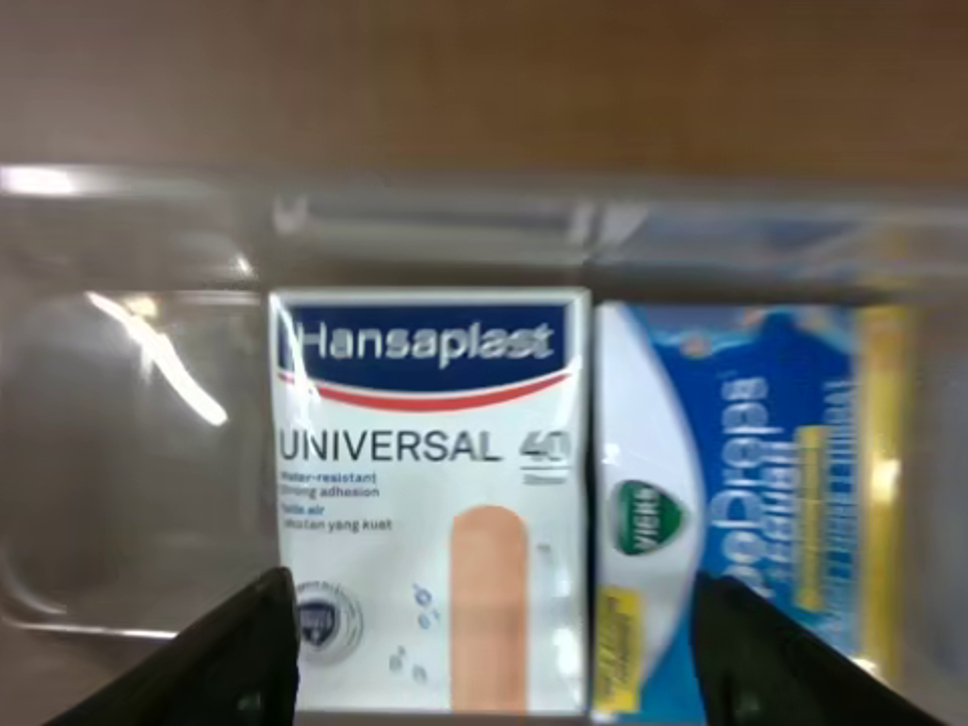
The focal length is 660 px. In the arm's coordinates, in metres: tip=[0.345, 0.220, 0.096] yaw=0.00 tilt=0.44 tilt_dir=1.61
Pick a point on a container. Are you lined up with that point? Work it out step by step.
Container: pixel (77, 501)
Going straight down, the gripper lands at: (517, 506)
Error right in the picture ≈ -0.144 m
Error up in the picture ≈ -0.011 m
Picture right, in the arm's axes = (cos(yaw), sin(yaw)) = (cos(0.00), sin(0.00)) = (1.000, 0.000)
Picture up, in the arm's axes = (-sin(yaw), cos(yaw)) = (0.000, 1.000)
Move = error right × picture right + error up × picture up = -0.144 × (1.000, 0.000) + (-0.011) × (0.000, 1.000) = (-0.144, -0.011) m
New position = tip + move = (0.345, 0.220) + (-0.144, -0.011) = (0.201, 0.209) m
Distance to move = √((-0.144)² + (-0.011)²) = 0.144 m
Lined up (within 0.02 m)? 0.144 ≥ 0.02, so no
